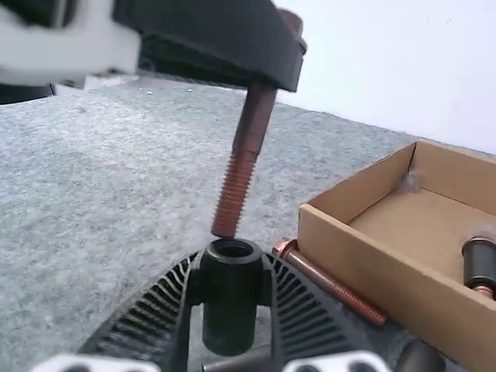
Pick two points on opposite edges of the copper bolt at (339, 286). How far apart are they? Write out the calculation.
Physical size: about 7.3 cm
Edges: (278, 242), (385, 319)
Apparent size = sqrt((385 - 278)^2 + (319 - 242)^2) = 132 px
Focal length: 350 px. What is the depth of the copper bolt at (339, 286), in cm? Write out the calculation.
Distance from the camera = focal length * physical size / apparent size = 350 * 7.3 / 132 = 19.4 cm
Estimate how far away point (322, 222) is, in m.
0.192
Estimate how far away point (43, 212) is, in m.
0.271
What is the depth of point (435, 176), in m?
0.292
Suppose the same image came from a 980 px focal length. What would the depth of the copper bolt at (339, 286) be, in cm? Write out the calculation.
Distance from the camera = focal length * physical size / apparent size = 980 * 7.3 / 132 = 54.2 cm
